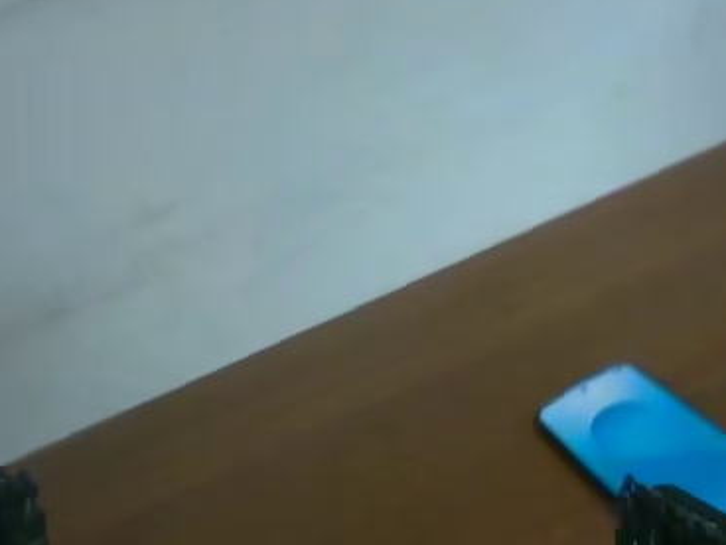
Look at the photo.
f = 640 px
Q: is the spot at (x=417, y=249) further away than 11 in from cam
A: yep
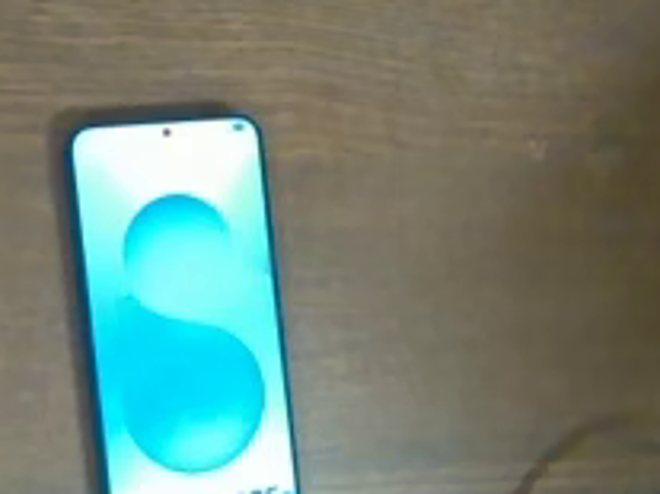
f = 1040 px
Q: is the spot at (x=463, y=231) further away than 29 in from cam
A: nope
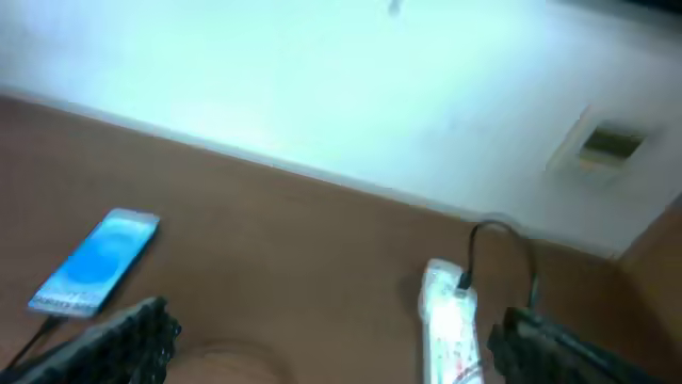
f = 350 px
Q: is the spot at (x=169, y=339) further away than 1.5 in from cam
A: yep
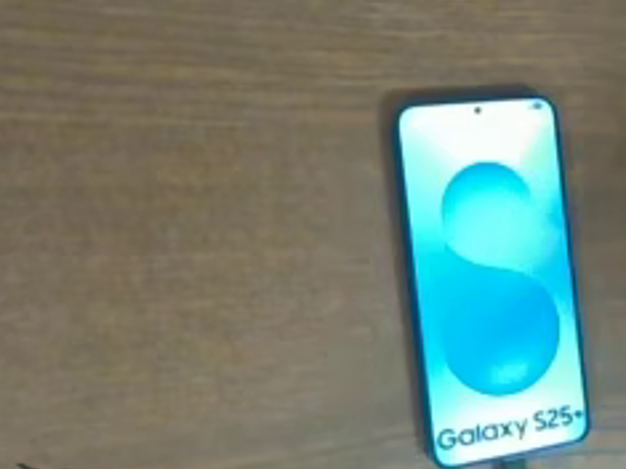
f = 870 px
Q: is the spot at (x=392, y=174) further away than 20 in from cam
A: nope
